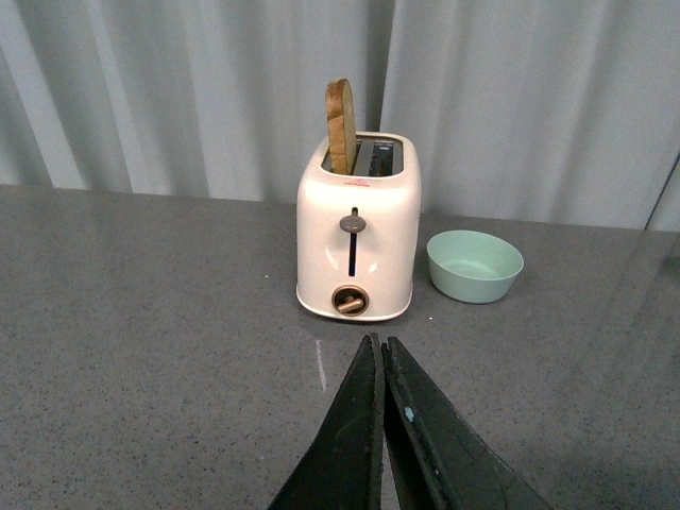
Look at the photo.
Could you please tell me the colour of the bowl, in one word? Green
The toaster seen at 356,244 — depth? around 412mm
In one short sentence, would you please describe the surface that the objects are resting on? The objects are resting on a flat, dark grey speckled surface.
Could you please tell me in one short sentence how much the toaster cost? I'm sorry, but I can't tell the toaster's price from the photo.
